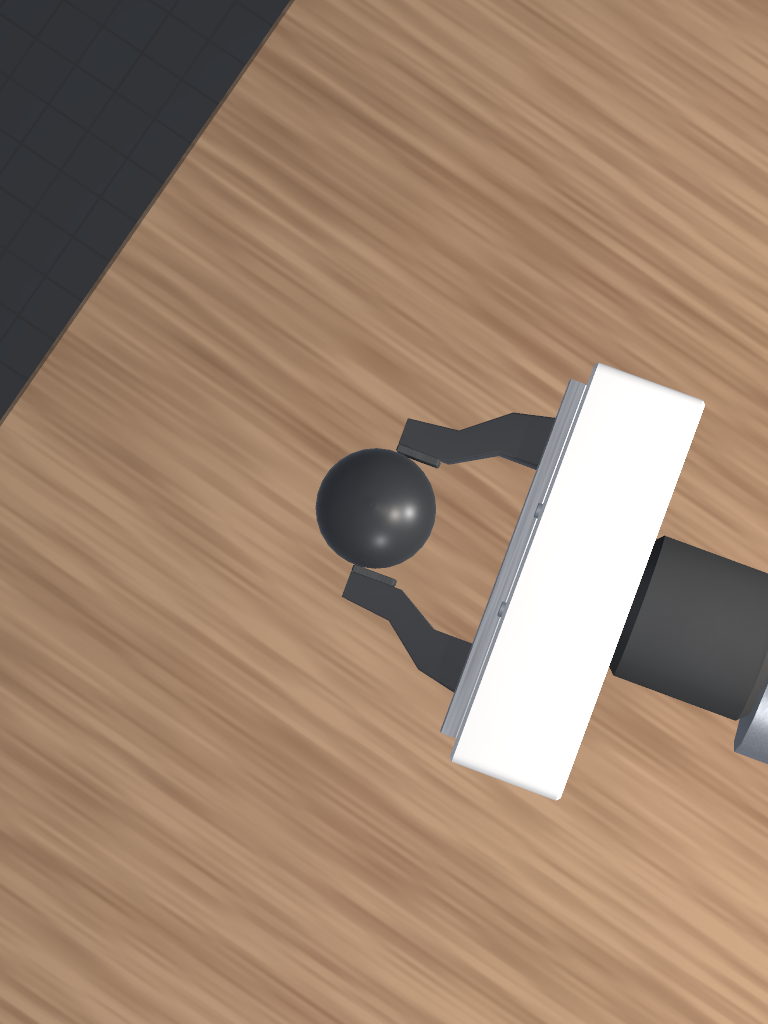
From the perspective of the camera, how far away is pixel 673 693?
0.893m

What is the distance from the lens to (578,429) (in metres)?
0.883

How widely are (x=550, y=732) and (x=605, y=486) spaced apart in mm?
81

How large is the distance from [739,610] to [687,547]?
0.030 metres

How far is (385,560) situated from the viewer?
89.9cm

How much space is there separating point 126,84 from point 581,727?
1154mm

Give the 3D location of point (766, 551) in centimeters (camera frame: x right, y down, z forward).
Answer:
(16.7, 1.7, 119.9)

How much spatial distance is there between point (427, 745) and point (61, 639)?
16.6 centimetres

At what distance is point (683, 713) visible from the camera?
3.925 feet

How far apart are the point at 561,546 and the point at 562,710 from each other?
52mm

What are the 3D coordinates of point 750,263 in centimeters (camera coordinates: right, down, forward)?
(16.1, -10.9, 120.5)

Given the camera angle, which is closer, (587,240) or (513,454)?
(513,454)

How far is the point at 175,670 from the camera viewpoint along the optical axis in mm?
1197

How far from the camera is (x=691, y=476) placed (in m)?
1.201

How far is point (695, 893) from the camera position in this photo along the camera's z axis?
3.913 ft

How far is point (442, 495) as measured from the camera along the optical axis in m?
1.200

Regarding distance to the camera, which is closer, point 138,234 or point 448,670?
point 448,670

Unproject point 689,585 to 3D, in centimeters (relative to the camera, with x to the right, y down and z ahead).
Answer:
(9.8, 2.4, 88.0)

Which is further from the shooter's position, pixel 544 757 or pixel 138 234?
pixel 138 234

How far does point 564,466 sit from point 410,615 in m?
0.071

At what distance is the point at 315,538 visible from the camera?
1.200 metres
